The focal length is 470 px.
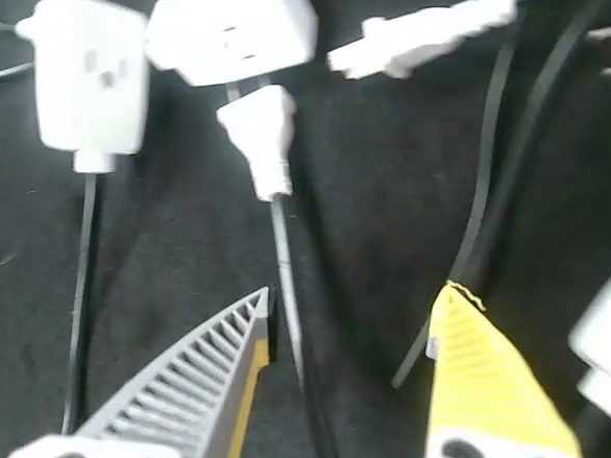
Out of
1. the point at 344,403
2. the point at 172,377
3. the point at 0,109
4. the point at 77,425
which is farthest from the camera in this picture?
the point at 0,109

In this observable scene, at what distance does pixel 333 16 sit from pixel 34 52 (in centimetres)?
14.3

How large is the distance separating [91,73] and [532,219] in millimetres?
150

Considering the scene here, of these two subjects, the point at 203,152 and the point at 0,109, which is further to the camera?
the point at 0,109

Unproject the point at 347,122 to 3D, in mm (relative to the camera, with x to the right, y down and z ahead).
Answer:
(15, -38, 168)

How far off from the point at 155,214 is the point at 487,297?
4.89 inches

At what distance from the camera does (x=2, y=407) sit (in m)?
0.194

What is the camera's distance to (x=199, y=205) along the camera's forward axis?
181 mm

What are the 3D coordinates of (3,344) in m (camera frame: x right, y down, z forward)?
(-0.127, 0.049, 0.199)

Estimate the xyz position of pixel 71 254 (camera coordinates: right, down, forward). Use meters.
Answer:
(-0.097, 0.010, 0.195)

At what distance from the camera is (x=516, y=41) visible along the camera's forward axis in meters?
0.155

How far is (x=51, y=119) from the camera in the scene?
160 millimetres

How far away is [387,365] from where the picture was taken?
15.1cm

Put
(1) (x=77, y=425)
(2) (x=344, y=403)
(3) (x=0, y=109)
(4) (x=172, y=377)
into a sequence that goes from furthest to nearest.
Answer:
1. (3) (x=0, y=109)
2. (1) (x=77, y=425)
3. (2) (x=344, y=403)
4. (4) (x=172, y=377)

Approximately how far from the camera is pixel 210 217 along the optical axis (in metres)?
0.179

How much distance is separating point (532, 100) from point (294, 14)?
81mm

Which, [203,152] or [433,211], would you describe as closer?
[433,211]

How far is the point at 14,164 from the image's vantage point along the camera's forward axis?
0.212 meters

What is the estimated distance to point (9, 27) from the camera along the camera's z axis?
0.226m

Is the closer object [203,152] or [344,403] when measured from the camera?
[344,403]

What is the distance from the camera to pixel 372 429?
5.89 inches

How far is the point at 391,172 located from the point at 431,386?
0.227 ft

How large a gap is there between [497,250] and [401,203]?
33mm
